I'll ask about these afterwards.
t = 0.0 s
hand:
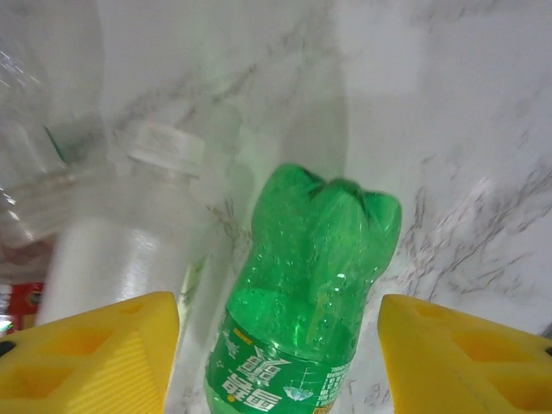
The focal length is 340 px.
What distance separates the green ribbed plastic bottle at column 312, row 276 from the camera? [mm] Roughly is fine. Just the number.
128

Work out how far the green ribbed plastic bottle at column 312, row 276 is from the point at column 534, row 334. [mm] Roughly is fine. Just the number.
139

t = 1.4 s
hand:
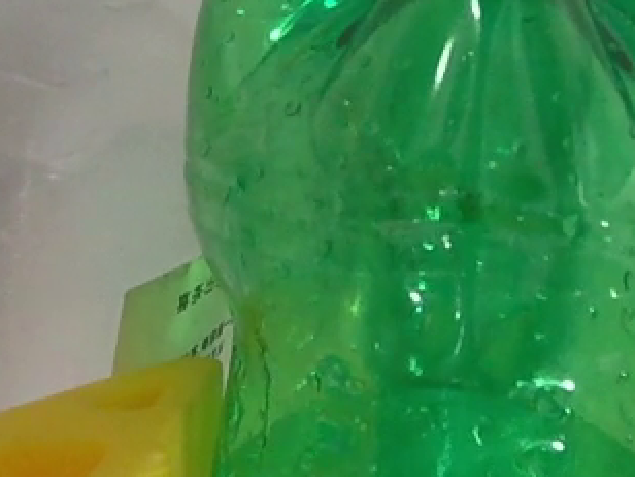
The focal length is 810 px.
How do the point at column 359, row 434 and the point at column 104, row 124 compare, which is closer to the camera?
point at column 359, row 434

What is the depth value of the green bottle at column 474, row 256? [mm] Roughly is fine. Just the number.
72

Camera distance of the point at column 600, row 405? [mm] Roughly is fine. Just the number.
74

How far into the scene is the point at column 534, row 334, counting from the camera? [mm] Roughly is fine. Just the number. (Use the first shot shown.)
178

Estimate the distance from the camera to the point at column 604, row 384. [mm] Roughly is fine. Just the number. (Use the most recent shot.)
74

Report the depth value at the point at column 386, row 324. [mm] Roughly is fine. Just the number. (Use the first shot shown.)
89

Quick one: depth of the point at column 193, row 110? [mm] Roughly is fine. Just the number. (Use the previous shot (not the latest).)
183

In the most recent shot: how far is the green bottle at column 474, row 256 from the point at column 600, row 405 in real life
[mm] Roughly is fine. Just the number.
19

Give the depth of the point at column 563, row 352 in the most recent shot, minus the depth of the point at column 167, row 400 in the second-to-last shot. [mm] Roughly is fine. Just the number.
-119

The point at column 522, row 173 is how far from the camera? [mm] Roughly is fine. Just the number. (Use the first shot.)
174

